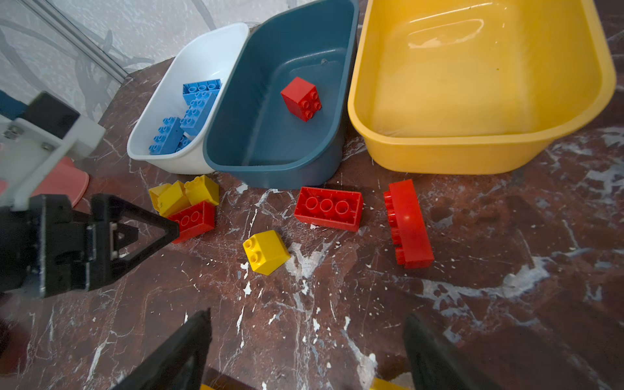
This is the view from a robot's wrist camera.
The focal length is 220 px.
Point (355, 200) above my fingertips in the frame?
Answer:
yes
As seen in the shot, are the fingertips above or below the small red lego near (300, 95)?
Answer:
below
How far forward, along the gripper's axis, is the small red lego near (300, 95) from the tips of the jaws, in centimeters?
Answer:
23.8
